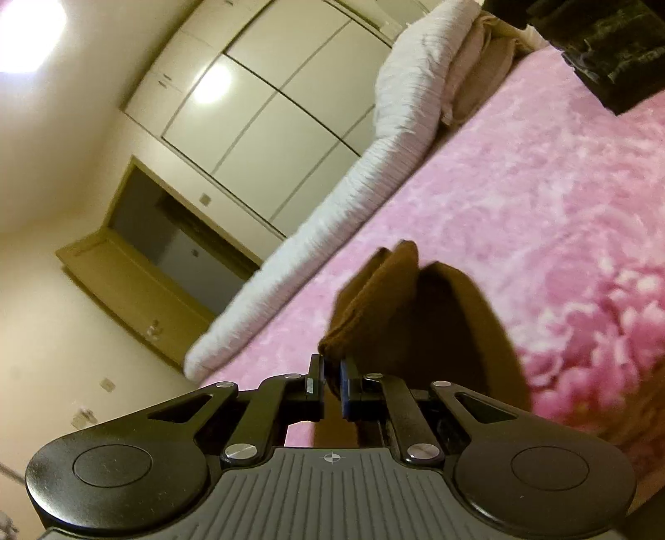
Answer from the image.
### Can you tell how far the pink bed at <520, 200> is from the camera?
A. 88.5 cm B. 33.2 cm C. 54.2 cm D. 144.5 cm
B. 33.2 cm

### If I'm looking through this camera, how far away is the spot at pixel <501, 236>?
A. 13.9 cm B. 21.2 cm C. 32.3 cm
C. 32.3 cm

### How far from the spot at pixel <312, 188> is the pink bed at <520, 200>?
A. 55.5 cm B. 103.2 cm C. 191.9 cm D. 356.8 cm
C. 191.9 cm

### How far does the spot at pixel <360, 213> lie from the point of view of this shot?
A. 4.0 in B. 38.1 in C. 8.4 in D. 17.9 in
B. 38.1 in

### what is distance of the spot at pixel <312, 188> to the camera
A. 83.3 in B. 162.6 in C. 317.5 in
A. 83.3 in

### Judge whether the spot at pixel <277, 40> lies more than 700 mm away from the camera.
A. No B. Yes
B. Yes

